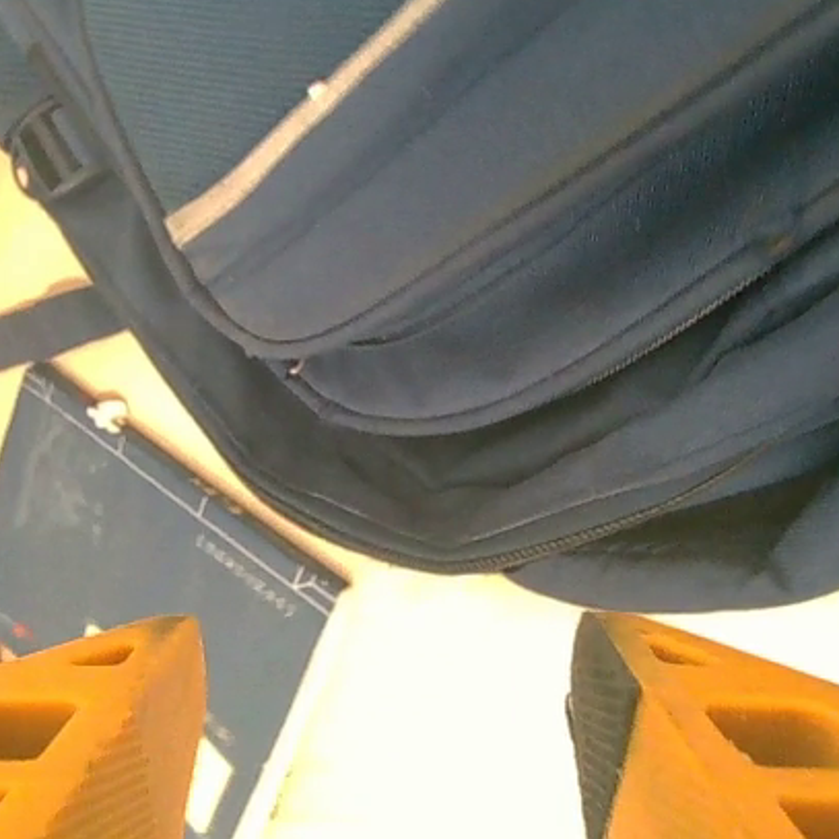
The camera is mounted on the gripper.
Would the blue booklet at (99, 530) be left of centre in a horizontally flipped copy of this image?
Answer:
no
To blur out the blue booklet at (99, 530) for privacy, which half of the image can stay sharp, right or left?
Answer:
right
